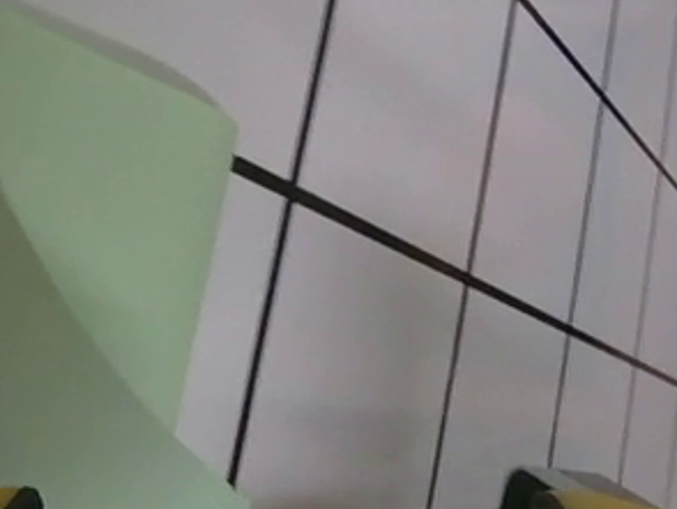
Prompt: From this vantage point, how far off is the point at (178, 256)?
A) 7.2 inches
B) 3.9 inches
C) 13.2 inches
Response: A

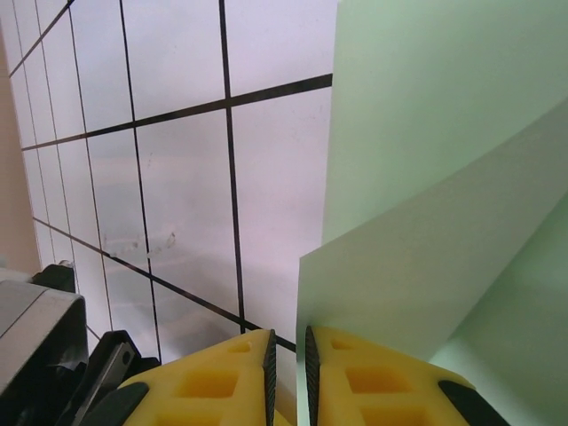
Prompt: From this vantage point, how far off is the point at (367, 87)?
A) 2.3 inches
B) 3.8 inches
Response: B

